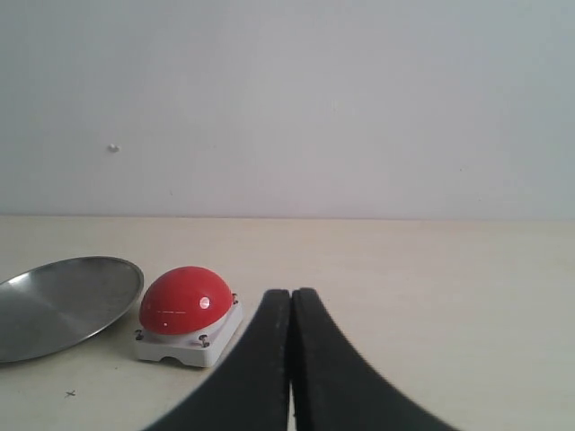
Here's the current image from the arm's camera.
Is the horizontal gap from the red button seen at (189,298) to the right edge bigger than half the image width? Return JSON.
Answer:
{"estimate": "yes"}
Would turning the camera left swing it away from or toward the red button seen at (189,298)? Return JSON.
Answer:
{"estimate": "toward"}
